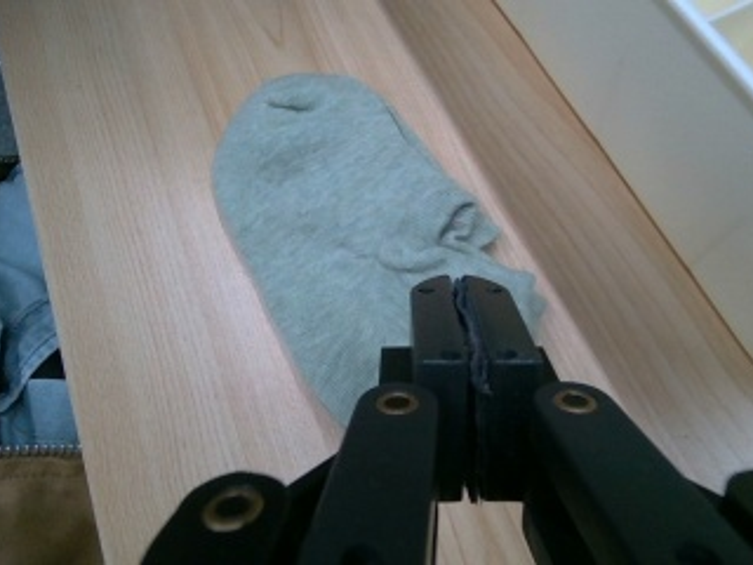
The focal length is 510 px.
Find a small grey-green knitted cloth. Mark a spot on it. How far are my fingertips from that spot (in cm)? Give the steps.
Where the fingertips would meet: at (453, 312), depth: about 11.2 cm
Small grey-green knitted cloth: at (354, 222), depth: about 19.4 cm
Forward = object depth - fingertip depth = 19.4 - 11.2 = 8.2 cm
Right of the fingertips: about -3.1 cm
Down from the fingertips: about -2.9 cm
Straight-line distance = sqrt(forward^2 + right^2 + down^2) = sqrt(8.2^2 + (-3.1)^2 + (-2.9)^2) = 9.2 cm
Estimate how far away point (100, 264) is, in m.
0.20
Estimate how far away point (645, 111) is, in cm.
14.9
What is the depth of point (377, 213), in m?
0.19
